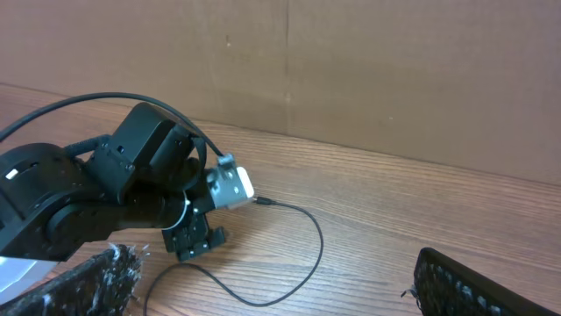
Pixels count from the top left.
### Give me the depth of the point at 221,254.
The point at 221,254 lies at roughly 509 millimeters from the camera.

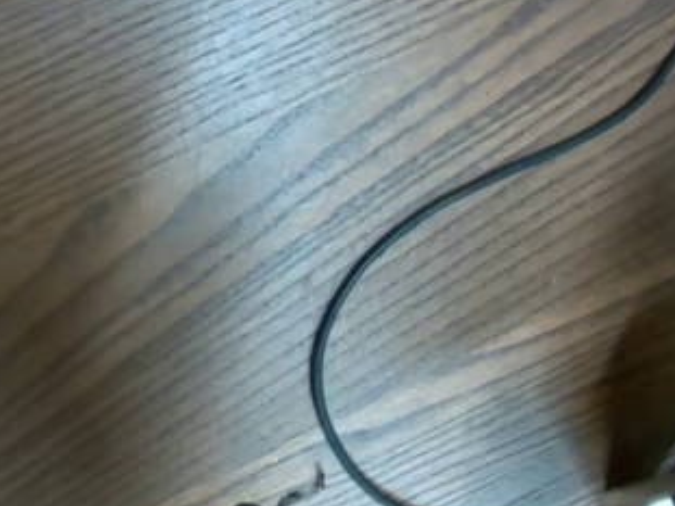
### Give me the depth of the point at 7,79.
The point at 7,79 lies at roughly 240 millimeters from the camera.

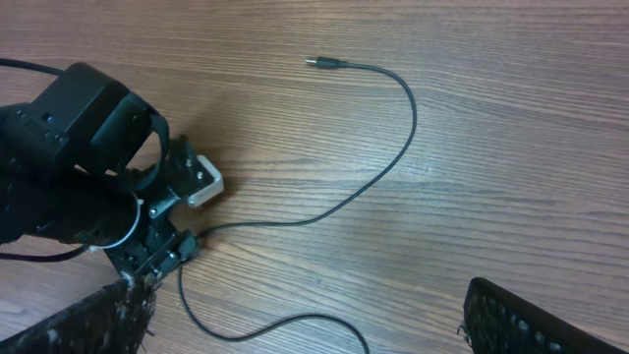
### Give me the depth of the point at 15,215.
The point at 15,215 lies at roughly 204 millimeters from the camera.

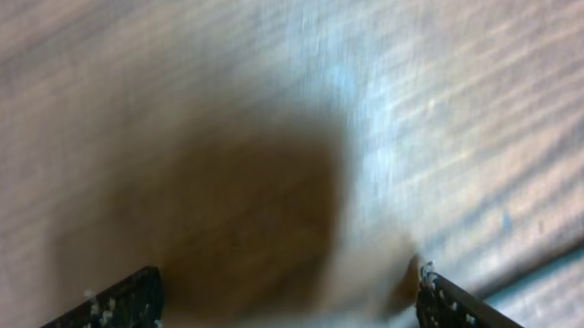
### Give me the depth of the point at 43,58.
The point at 43,58 lies at roughly 94 millimeters from the camera.

